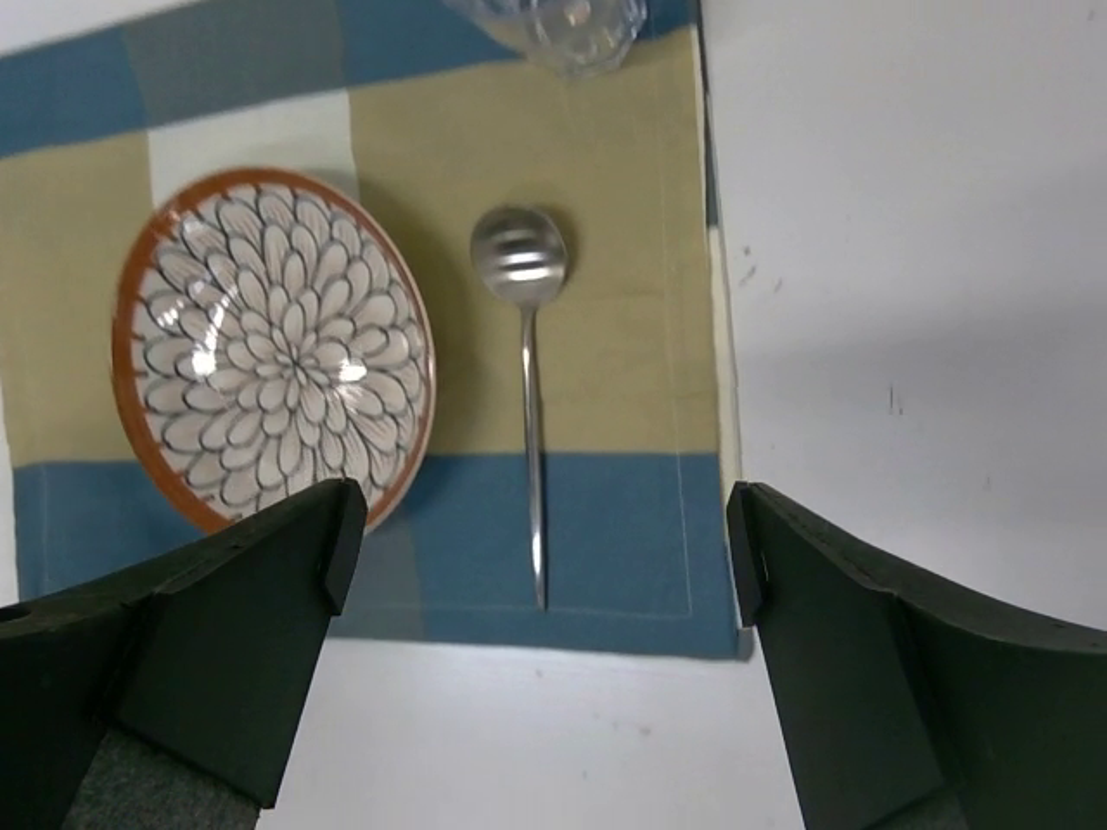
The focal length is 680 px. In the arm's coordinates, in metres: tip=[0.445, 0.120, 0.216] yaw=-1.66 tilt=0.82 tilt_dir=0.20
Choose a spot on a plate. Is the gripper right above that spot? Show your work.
Plate: at (274, 350)
Spot straight below the gripper: (676, 412)
Gap right in the picture ≈ -0.228 m
Gap up in the picture ≈ 0.031 m
Picture right, in the arm's axes = (cos(yaw), sin(yaw)) = (cos(-1.66), sin(-1.66)) = (-0.089, -0.996)
Picture up, in the arm's axes = (-sin(yaw), cos(yaw)) = (0.996, -0.089)
Move = gap right * picture right + gap up * picture up = -0.228 * (-0.089, -0.996) + 0.031 * (0.996, -0.089) = (0.051, 0.224) m
Goal = tip + move = (0.445, 0.120) + (0.051, 0.224) = (0.496, 0.344) m
Distance to move = sqrt(0.051^2 + 0.224^2) = 0.230 m
Lined up (within 0.02 m)? 0.230 >= 0.02, so no
